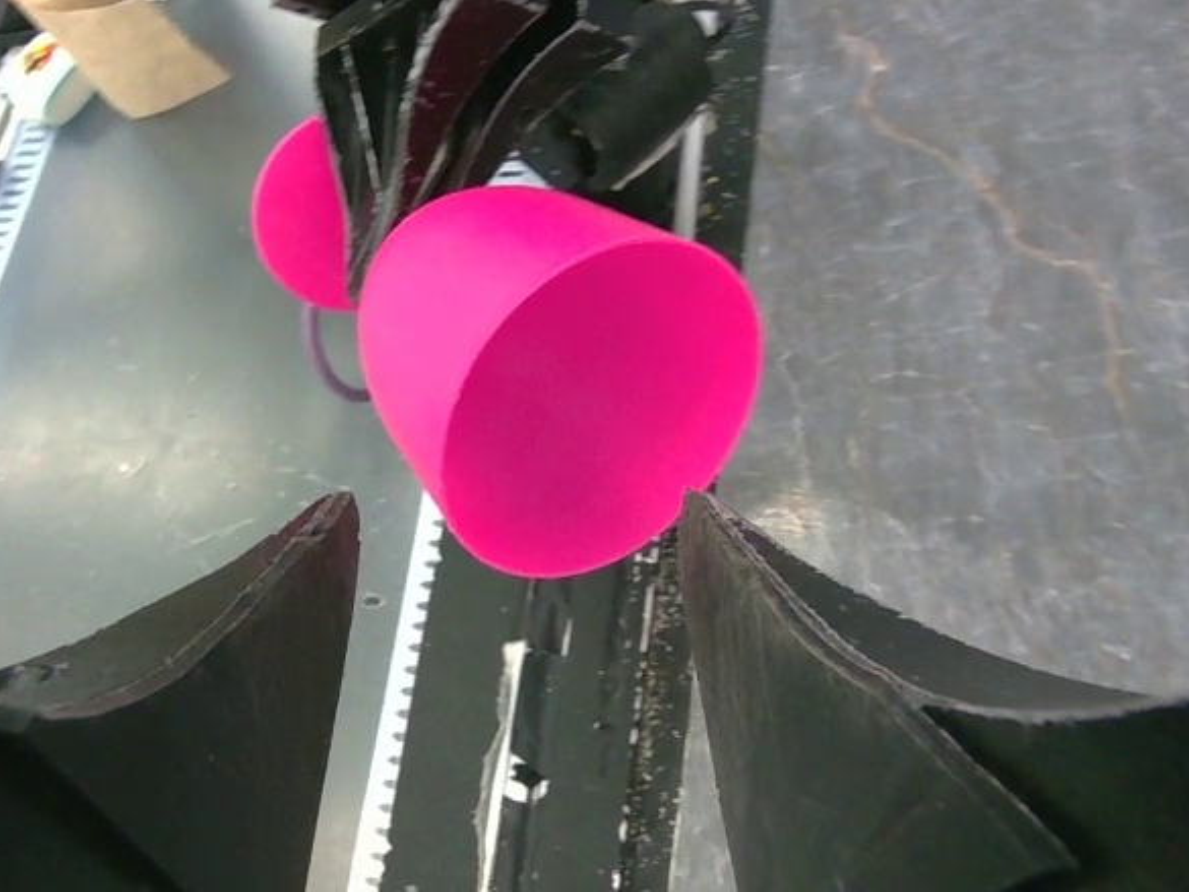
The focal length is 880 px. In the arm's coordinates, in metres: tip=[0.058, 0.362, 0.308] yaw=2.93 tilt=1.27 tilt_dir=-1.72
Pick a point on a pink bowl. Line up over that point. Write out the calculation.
Pink bowl: pixel (561, 328)
Going straight down, the gripper lands at: (575, 574)
Offset right in the picture ≈ 0.005 m
Offset up in the picture ≈ 0.044 m
Picture right, in the arm's axes = (cos(yaw), sin(yaw)) = (cos(2.93), sin(2.93)) = (-0.978, 0.210)
Picture up, in the arm's axes = (-sin(yaw), cos(yaw)) = (-0.210, -0.978)
Move = offset right × picture right + offset up × picture up = 0.005 × (-0.978, 0.210) + 0.044 × (-0.210, -0.978) = (-0.014, -0.042) m
New position = tip + move = (0.058, 0.362) + (-0.014, -0.042) = (0.044, 0.320) m
Length of the move = √((-0.014)² + (-0.042)²) = 0.044 m
Lined up already (within 0.02 m)? 0.044 ≥ 0.02, so no
